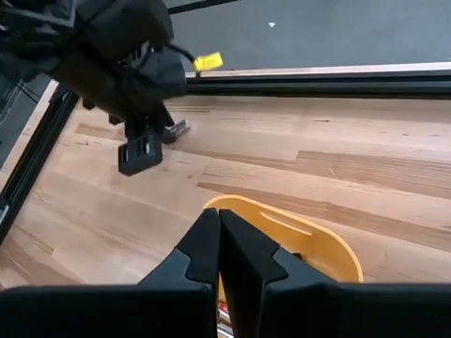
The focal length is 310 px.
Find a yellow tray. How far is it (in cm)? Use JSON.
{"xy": [300, 230], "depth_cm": 25.2}
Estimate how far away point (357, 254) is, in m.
0.274
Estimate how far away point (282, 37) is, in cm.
161.0
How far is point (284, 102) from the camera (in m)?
0.384
